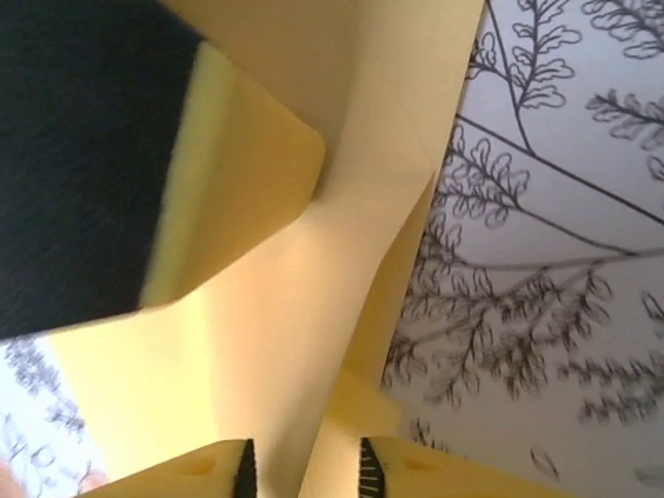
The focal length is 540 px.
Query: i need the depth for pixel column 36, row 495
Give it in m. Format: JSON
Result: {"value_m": 0.161}
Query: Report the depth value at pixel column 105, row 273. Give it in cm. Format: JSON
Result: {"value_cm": 6.6}
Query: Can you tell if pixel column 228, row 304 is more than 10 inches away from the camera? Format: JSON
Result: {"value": false}
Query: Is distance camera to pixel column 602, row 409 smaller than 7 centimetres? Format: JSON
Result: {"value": false}
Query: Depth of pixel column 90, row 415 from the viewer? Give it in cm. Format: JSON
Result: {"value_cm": 14.2}
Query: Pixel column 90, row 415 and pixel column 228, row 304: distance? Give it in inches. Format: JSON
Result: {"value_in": 2.4}
